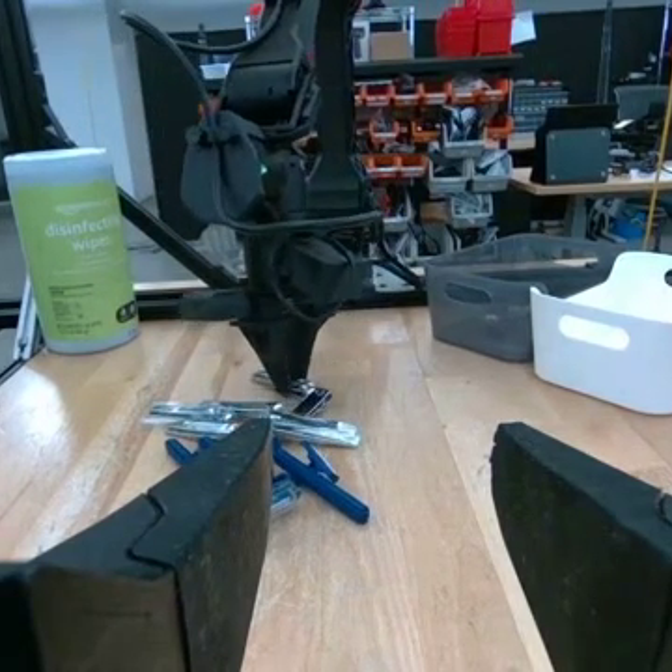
Prompt: What is the true length of the white-lidded green cup, not its size in pixels? No need to be exact. Spell it out.
Response: Twenty-one centimetres.

Prompt: Can you estimate how wide the white-lidded green cup actually is? No need to be exact. Spell it out.
Response: Ten centimetres.

